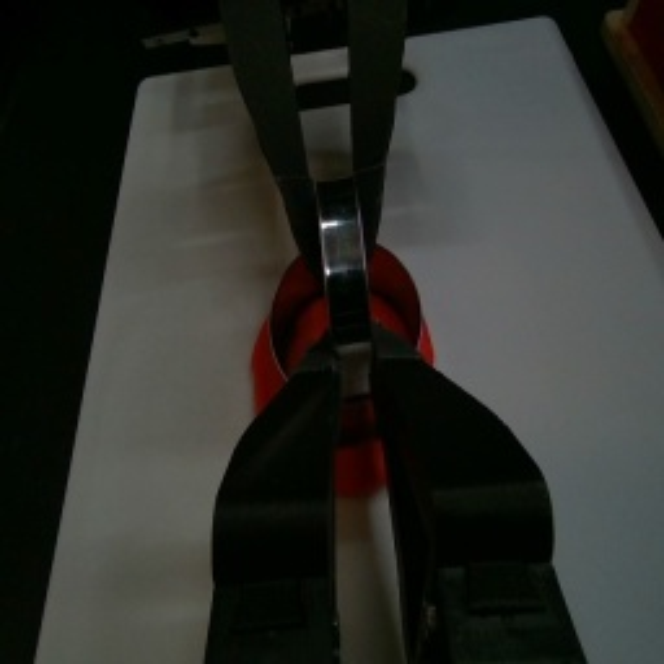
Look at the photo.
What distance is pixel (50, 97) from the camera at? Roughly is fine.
about 237 millimeters
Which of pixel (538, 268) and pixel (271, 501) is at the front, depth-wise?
pixel (271, 501)
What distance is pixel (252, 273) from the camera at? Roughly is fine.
about 188 millimeters
